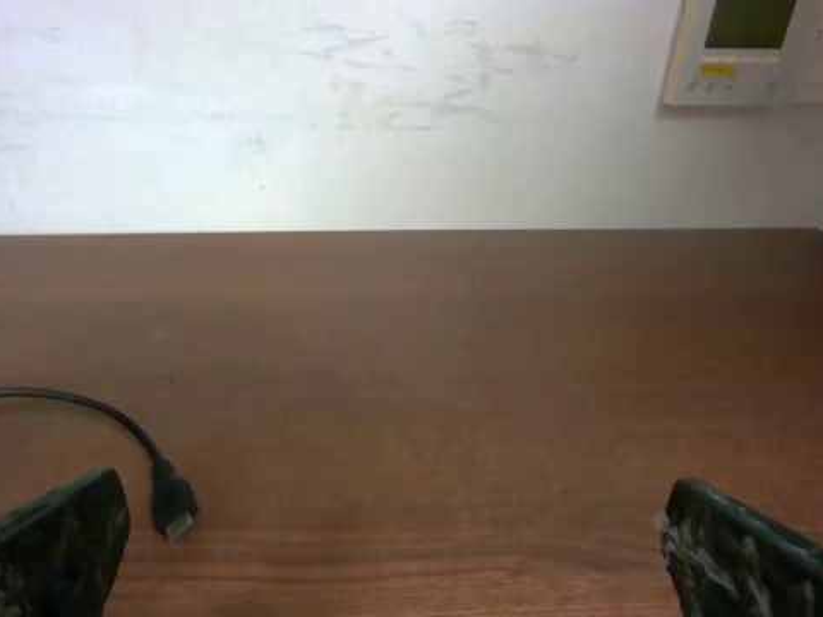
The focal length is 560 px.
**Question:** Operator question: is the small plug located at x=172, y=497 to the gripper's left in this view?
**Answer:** Yes.

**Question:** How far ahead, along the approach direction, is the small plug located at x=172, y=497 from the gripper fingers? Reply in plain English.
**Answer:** Along the tool axis, the small plug located at x=172, y=497 sits beyond the tool tip by 0.150 m.

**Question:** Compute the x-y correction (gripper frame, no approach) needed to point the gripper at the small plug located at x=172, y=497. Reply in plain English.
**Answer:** Aligning the claw with the small plug located at x=172, y=497 in the gripper's own frame takes 0.119 m to the left and 0.141 m down.

